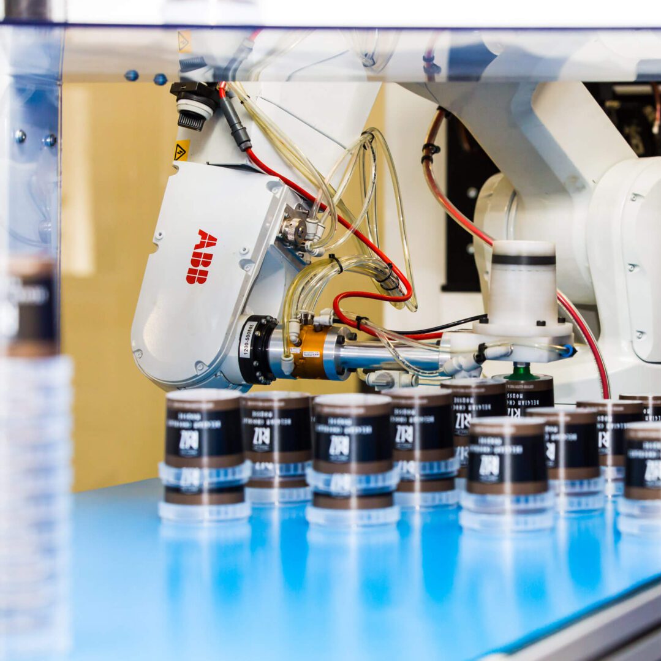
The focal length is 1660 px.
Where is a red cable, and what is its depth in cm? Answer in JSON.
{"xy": [491, 241], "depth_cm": 188.3}
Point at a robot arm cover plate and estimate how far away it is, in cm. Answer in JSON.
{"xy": [203, 271], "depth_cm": 155.7}
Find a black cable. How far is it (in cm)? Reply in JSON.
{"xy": [443, 326], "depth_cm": 179.5}
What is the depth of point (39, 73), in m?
1.28
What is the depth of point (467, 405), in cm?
147.8
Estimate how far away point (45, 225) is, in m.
1.29
